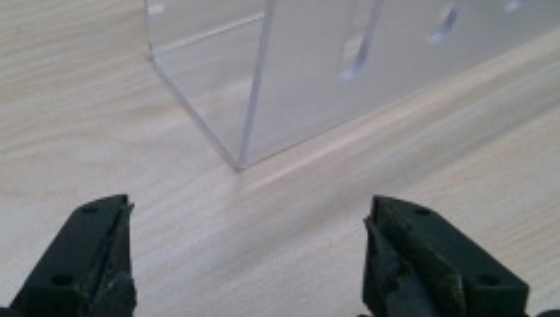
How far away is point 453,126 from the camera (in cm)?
20.8

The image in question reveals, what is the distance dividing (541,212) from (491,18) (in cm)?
7.1

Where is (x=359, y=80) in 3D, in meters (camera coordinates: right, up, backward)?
(0.025, 0.025, -0.178)

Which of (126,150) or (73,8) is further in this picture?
(73,8)

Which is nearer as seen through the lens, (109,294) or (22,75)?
(109,294)

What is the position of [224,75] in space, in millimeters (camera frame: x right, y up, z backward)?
(-22, 32, -203)

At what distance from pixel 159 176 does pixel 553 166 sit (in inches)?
5.56

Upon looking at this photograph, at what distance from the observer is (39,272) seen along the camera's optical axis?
2.76 inches

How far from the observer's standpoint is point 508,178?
0.641ft

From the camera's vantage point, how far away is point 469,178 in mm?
192

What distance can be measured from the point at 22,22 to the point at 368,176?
0.489 feet

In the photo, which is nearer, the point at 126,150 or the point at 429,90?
the point at 126,150

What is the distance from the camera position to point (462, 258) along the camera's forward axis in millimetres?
80

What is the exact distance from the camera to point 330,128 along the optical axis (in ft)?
0.636

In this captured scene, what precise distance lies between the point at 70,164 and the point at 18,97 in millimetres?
38

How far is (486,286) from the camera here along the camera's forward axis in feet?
0.239

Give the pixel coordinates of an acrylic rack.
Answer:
(404, 32)

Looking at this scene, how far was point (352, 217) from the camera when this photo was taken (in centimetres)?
17.2
